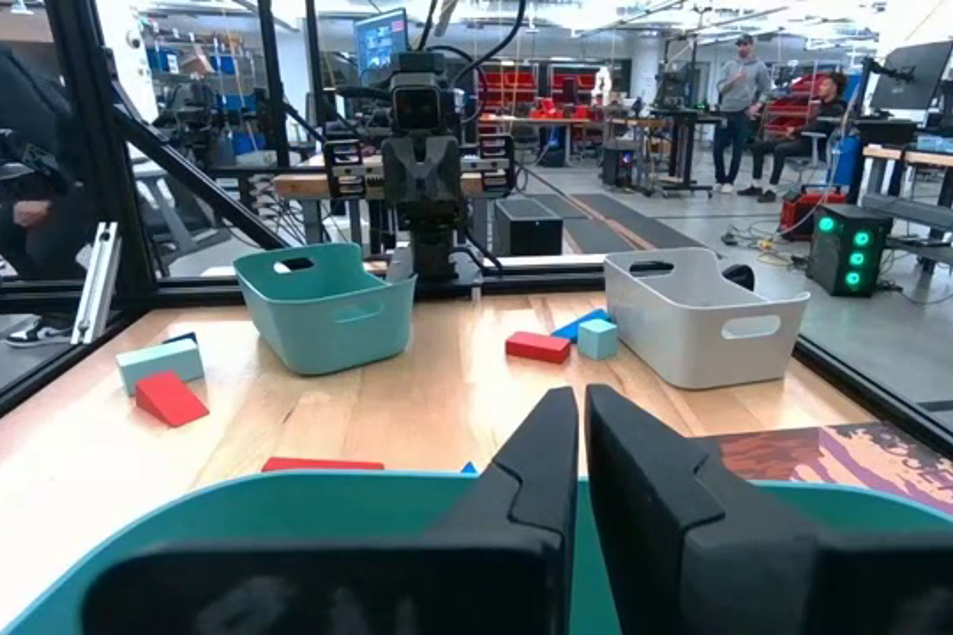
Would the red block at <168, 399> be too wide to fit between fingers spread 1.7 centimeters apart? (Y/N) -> Y
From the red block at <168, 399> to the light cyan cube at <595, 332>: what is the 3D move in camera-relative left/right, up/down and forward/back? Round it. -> Right: 36 centimeters, up: 5 centimeters, forward: 10 centimeters
